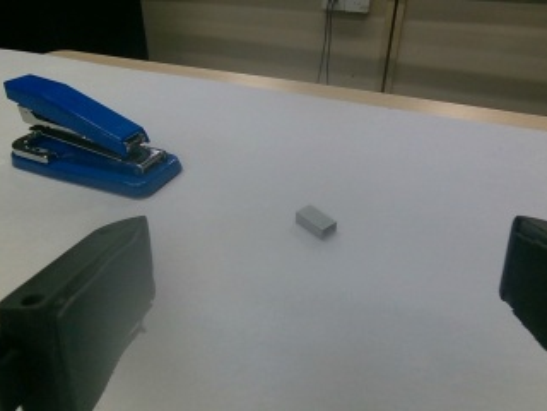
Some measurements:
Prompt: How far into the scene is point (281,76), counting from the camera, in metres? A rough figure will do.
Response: 1.52 metres

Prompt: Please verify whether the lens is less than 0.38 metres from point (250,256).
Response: yes

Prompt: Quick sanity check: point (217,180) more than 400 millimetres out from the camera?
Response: no

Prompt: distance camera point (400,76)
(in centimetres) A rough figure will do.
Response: 140 centimetres

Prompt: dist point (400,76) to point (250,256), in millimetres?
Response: 1393 millimetres

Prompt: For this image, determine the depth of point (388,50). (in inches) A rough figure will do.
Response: 54 inches

